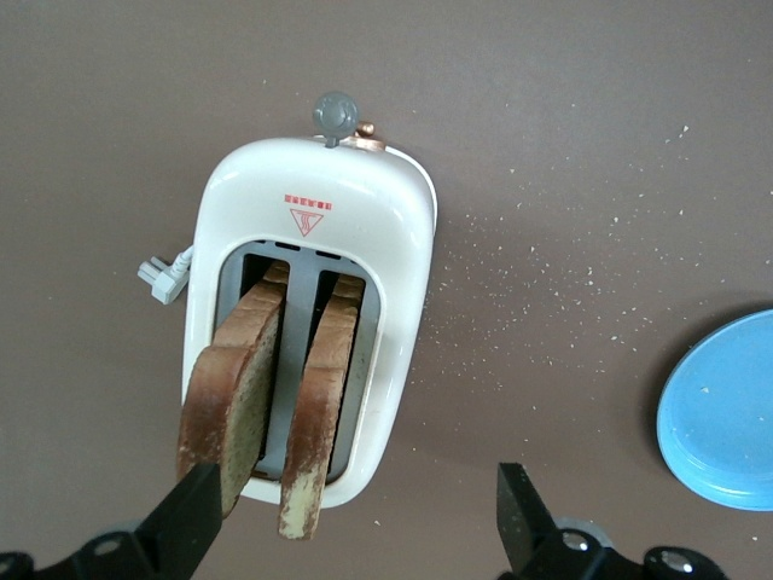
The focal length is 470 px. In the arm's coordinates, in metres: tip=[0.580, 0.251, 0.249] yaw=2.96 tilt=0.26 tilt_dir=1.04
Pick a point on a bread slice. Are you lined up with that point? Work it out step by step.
Bread slice: at (318, 405)
Spot straight below the gripper: (386, 352)
Error right in the image ≈ -0.022 m
Error up in the image ≈ 0.006 m, after correcting for the viewing angle (in raw pixels, the point is below the landing spot)
Image right, in the arm's axes = (cos(yaw), sin(yaw)) = (cos(2.96), sin(2.96)) = (-0.984, 0.181)
Image up, in the arm's axes = (-sin(yaw), cos(yaw)) = (-0.181, -0.984)
Move = error right × image right + error up × image up = -0.022 × (-0.984, 0.181) + 0.006 × (-0.181, -0.984) = (0.021, -0.010) m
Target = tip + move = (0.580, 0.251) + (0.021, -0.010) = (0.601, 0.241) m
Distance to move = √(0.021² + (-0.010)²) = 0.023 m
Lined up (within 0.02 m)? 0.023 ≥ 0.02, so no
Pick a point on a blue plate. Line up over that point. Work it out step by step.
Blue plate: at (715, 411)
Spot straight below the gripper: (386, 352)
Error right in the image ≈ 0.280 m
Error up in the image ≈ -0.130 m
Image right, in the arm's axes = (cos(yaw), sin(yaw)) = (cos(2.96), sin(2.96)) = (-0.984, 0.181)
Image up, in the arm's axes = (-sin(yaw), cos(yaw)) = (-0.181, -0.984)
Move = error right × image right + error up × image up = 0.280 × (-0.984, 0.181) + (-0.130) × (-0.181, -0.984) = (-0.252, 0.179) m
Target = tip + move = (0.580, 0.251) + (-0.252, 0.179) = (0.328, 0.430) m
Distance to move = √((-0.252)² + 0.179²) = 0.309 m
Lined up before moving (within 0.02 m)? 0.309 ≥ 0.02, so no
